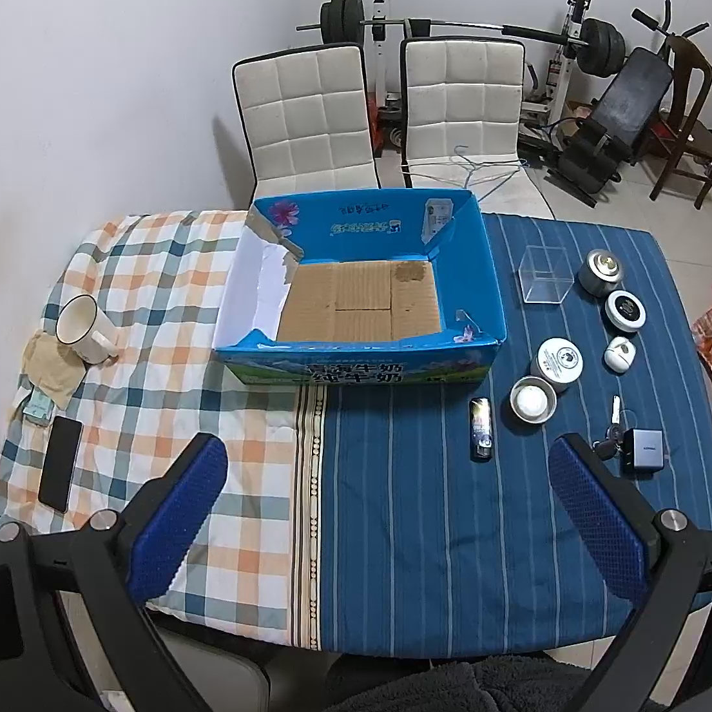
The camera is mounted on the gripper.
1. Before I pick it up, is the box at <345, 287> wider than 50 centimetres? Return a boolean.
false
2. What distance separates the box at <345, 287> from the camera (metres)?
0.598 metres
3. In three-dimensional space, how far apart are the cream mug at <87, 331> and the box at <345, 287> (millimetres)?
418 millimetres
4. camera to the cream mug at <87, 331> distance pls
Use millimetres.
481 millimetres
